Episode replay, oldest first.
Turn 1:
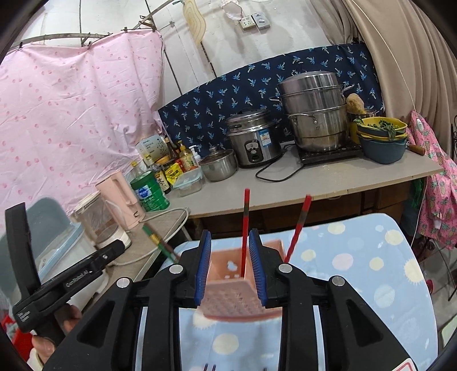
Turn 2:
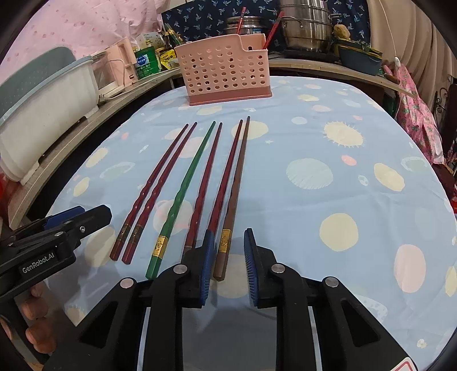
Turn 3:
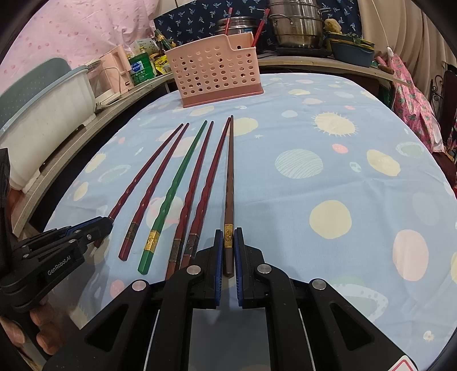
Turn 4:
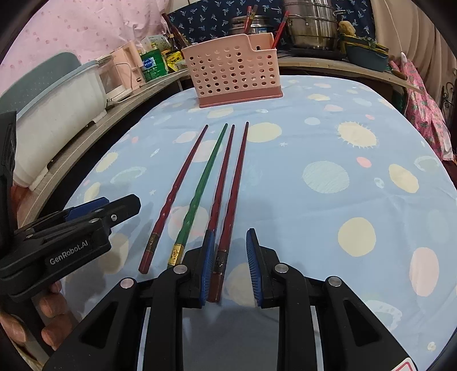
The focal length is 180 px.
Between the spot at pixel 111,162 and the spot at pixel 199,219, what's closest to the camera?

the spot at pixel 199,219

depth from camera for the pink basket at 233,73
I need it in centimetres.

29.2 cm

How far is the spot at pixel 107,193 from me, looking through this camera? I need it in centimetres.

22.8 cm

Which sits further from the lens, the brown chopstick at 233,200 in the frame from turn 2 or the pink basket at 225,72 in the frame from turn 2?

the pink basket

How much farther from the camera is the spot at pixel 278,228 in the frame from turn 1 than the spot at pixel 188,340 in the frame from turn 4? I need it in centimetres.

61.7 cm

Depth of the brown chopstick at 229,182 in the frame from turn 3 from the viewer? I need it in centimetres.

16.7 cm

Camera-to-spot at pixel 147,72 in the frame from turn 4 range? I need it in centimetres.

64.5 cm

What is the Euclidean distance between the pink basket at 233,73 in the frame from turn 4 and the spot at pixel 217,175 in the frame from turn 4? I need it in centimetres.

23.8 cm

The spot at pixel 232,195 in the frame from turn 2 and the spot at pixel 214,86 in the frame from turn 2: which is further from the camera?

the spot at pixel 214,86 in the frame from turn 2

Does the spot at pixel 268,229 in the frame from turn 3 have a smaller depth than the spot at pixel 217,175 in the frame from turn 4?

yes

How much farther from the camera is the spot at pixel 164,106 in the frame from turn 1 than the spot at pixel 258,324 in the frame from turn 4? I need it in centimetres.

98.5 cm

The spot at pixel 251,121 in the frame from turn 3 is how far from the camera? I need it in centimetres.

24.5 cm

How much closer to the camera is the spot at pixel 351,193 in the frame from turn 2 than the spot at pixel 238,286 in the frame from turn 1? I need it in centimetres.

7.4 cm

